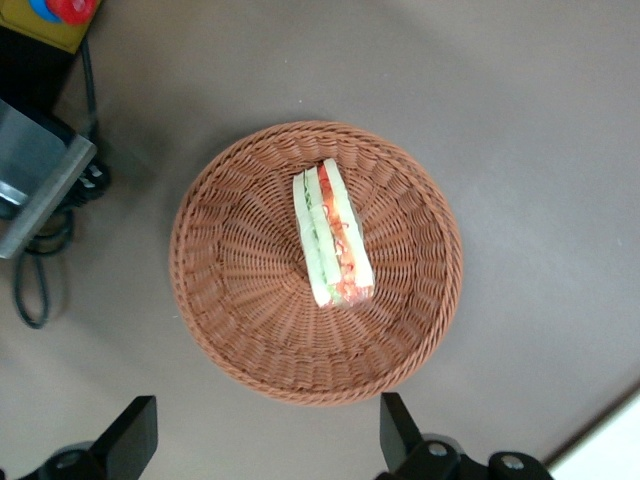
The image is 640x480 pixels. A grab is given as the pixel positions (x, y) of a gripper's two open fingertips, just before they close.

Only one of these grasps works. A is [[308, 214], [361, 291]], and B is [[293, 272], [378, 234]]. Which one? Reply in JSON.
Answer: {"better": "B", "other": "slips"}

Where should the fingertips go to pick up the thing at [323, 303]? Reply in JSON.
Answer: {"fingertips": [[290, 275], [381, 231]]}

